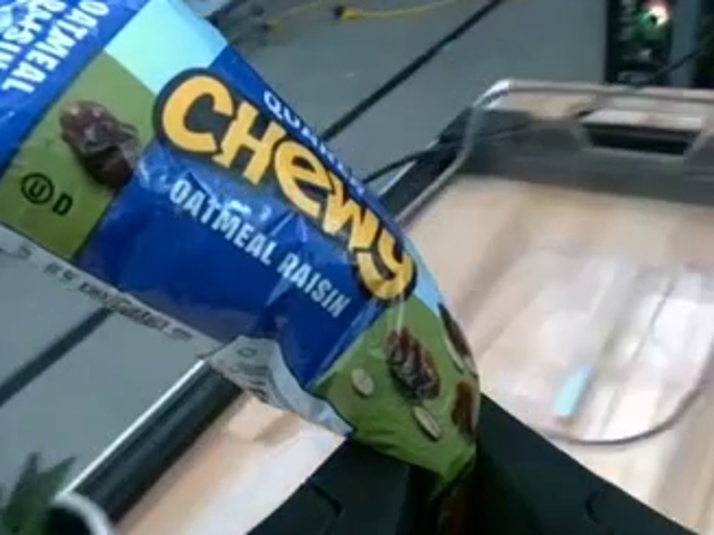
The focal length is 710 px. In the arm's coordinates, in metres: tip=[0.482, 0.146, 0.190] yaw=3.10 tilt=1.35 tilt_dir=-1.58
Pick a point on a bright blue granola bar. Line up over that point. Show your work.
Bright blue granola bar: pixel (217, 191)
Going straight down, the gripper lands at: (440, 430)
Offset right in the image ~ -0.018 m
Offset up in the image ~ -0.016 m (measured parallel to the ground, though from here the point appears above the landing spot)
Image right, in the arm's axes = (cos(yaw), sin(yaw)) = (cos(3.10), sin(3.10)) = (-0.999, 0.042)
Image up, in the arm's axes = (-sin(yaw), cos(yaw)) = (-0.042, -0.999)
Move = offset right * image right + offset up * image up = -0.018 * (-0.999, 0.042) + (-0.016) * (-0.042, -0.999) = (0.019, 0.015) m
New position = tip + move = (0.482, 0.146) + (0.019, 0.015) = (0.501, 0.161) m
Distance to move = sqrt(0.019**2 + 0.015**2) = 0.024 m
Lined up to begin with (within 0.02 m)? 0.024 >= 0.02, so no
